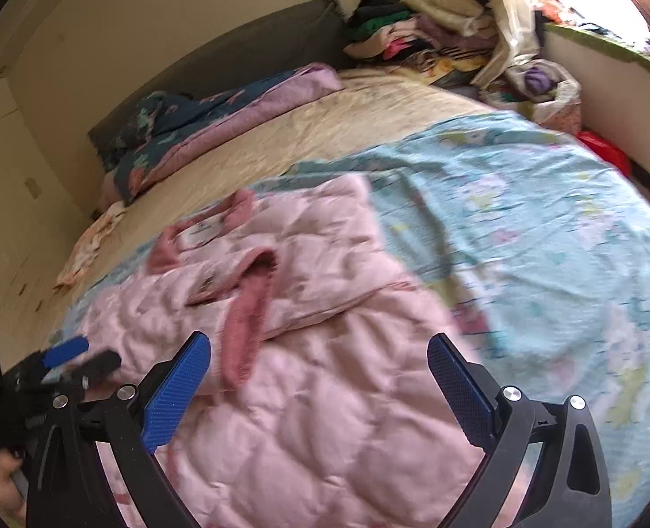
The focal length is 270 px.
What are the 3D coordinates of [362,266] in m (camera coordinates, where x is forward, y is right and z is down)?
(0.239, 0.033, 0.002)

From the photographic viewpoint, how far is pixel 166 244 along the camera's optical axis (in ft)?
1.413

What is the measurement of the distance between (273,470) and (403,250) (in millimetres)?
245

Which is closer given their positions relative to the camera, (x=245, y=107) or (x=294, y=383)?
(x=294, y=383)

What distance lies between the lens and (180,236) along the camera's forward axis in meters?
0.455

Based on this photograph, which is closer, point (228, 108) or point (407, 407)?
point (407, 407)

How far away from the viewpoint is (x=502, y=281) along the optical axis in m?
0.213

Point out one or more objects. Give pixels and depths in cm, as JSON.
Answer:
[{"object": "grey padded headboard", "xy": [233, 55], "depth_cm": 133.2}]

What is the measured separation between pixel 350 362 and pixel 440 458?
0.318 ft

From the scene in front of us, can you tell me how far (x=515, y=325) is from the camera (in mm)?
179

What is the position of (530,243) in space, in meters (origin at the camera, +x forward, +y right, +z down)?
(0.227, 0.218, -0.021)

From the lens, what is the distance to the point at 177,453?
0.567 ft

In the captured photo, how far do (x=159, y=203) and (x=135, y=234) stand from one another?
166 millimetres

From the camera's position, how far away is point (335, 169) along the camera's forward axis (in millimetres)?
457

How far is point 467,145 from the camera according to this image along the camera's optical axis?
0.386 m

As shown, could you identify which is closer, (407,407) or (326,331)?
(407,407)

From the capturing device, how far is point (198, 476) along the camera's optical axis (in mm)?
153

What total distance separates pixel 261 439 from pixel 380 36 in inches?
62.75
